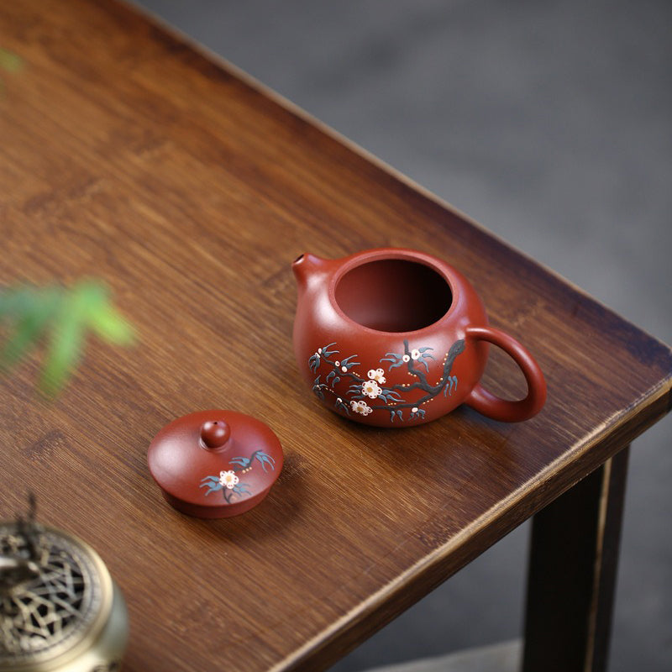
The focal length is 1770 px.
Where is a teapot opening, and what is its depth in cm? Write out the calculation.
Location: (393, 295)
Edges: (334, 292), (452, 297)
Apparent span = sqrt((452 - 334)**2 + (297 - 292)**2) = 118 px
Physical span ~ 6.0 cm
Depth = focal length * physical span / apparent span = 1770 * 6.0 / 118 = 90.0 cm
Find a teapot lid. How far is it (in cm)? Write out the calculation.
Location: (214, 462)
Edges: (149, 465), (283, 459)
Apparent span = sqrt((283 - 149)**2 + (465 - 459)**2) = 134 px
Physical span ~ 6.3 cm
Depth = focal length * physical span / apparent span = 1770 * 6.3 / 134 = 83.2 cm
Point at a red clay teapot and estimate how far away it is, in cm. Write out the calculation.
Location: (401, 341)
Edges: (297, 301), (544, 399)
Apparent span = sqrt((544 - 297)**2 + (399 - 301)**2) = 266 px
Physical span ~ 12.9 cm
Depth = focal length * physical span / apparent span = 1770 * 12.9 / 266 = 85.8 cm
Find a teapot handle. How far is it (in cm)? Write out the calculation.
Location: (528, 371)
Edges: (495, 328), (518, 422)
Apparent span = sqrt((518 - 495)**2 + (422 - 328)**2) = 97 px
Physical span ~ 4.7 cm
Depth = focal length * physical span / apparent span = 1770 * 4.7 / 97 = 85.8 cm
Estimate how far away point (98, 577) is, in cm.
74.0
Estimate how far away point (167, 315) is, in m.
0.949
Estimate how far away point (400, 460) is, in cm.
87.2
